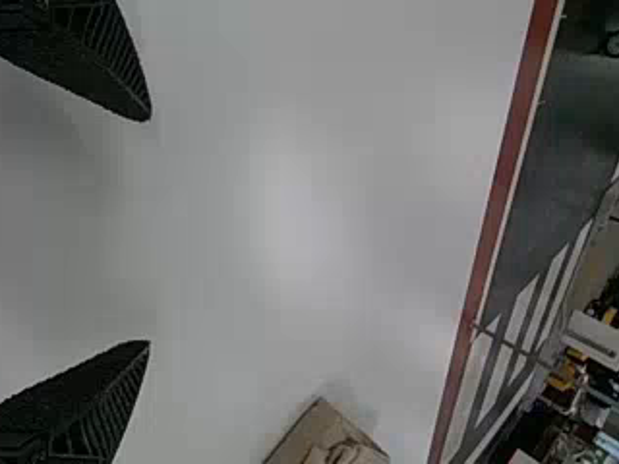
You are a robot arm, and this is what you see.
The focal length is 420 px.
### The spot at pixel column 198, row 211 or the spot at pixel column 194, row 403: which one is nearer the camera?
Should be the spot at pixel column 198, row 211.

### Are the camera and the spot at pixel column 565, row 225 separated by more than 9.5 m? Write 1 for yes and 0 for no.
0

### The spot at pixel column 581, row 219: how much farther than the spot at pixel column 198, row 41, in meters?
Estimated 4.60 m.

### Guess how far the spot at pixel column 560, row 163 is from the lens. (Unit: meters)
3.48 m, roughly.

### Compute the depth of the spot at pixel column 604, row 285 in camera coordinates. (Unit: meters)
Around 8.23 m.

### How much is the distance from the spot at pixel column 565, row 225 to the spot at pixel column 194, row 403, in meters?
5.00 m or so.

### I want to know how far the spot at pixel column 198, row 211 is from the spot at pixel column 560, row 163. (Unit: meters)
My estimate is 3.95 m.

